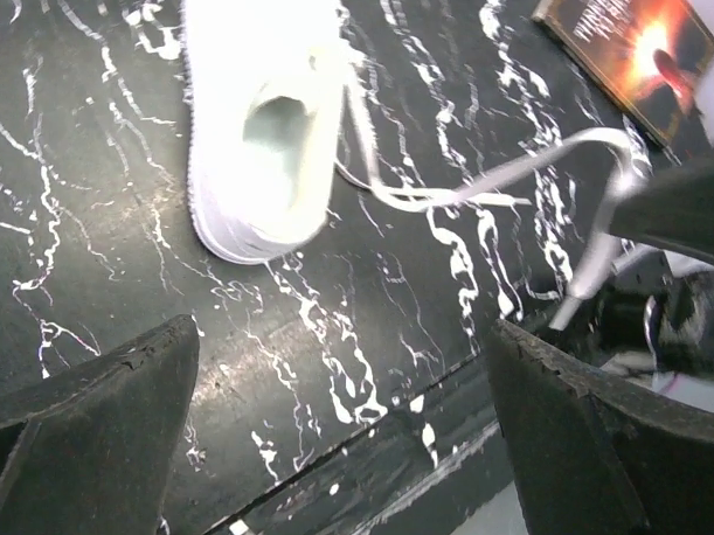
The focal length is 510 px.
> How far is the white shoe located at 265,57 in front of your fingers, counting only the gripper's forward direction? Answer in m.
0.209 m.
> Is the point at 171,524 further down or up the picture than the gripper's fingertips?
Down.
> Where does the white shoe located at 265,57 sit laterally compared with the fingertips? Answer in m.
Left: 0.048 m.
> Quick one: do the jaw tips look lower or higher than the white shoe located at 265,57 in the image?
Lower.
